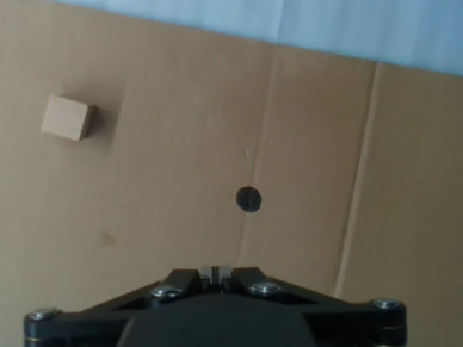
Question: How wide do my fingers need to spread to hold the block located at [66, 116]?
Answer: Just about 3.5cm.

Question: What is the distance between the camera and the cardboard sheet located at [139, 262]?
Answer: Close to 45.1cm.

